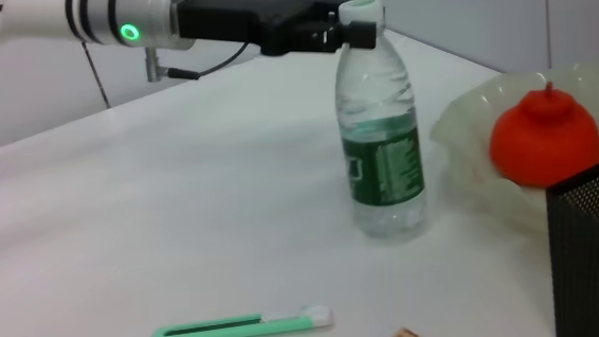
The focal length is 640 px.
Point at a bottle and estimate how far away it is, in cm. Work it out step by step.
Location: (375, 95)
Endpoints: (339, 122), (414, 112)
Size in the image = sqrt((414 - 339)^2 + (122 - 112)^2) = 76 px
Actual size ≈ 5.6 cm
Depth = focal length * actual size / size in the image = 640 * 5.6 / 76 = 47.2 cm
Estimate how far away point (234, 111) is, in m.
0.79
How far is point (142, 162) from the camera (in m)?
0.71
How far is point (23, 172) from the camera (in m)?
0.74
